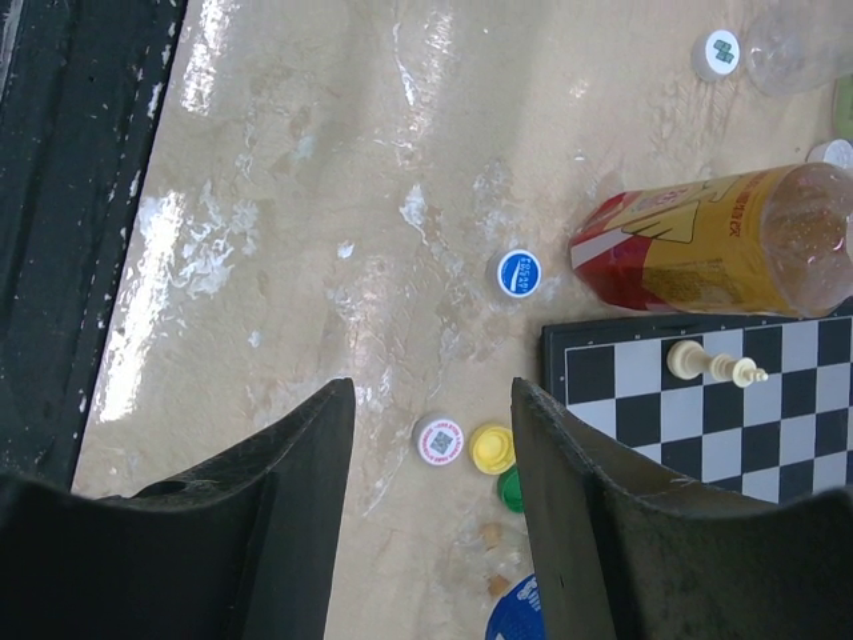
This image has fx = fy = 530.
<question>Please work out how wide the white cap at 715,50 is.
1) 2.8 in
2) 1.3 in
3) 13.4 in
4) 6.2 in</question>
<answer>2) 1.3 in</answer>
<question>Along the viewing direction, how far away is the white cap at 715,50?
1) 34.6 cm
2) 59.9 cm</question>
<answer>1) 34.6 cm</answer>
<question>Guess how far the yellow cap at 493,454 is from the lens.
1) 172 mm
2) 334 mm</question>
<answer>2) 334 mm</answer>
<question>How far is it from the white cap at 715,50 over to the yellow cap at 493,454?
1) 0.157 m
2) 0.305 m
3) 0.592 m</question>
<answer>2) 0.305 m</answer>
